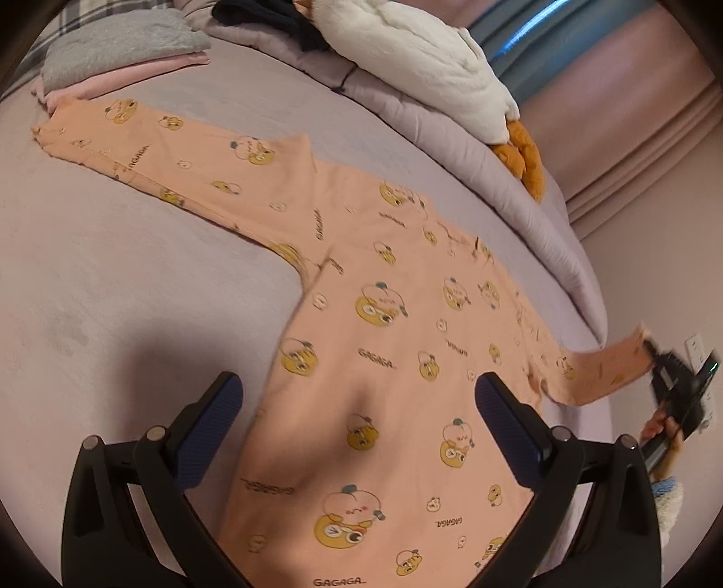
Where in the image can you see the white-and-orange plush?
[434, 77]

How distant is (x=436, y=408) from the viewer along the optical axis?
0.211 metres

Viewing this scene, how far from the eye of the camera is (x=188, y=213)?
0.557 feet

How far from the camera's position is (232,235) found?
0.604 ft

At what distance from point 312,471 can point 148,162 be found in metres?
0.259

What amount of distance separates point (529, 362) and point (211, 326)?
38.2cm

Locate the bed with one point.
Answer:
(113, 290)

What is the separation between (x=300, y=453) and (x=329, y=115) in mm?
421

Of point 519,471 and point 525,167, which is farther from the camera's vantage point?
point 525,167

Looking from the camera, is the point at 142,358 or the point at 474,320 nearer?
the point at 142,358

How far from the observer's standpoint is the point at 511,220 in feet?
1.709

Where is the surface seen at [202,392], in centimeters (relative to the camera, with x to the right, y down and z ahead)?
(-9.0, 5.4, 12.9)

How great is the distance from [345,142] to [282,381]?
0.315 metres

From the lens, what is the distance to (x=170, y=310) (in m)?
0.137

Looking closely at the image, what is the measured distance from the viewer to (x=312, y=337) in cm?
17.8

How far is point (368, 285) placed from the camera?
0.231m

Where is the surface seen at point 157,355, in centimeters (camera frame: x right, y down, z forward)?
(-11.6, 3.4, 12.2)

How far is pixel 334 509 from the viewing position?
0.131 meters

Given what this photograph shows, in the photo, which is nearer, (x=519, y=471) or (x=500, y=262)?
(x=519, y=471)
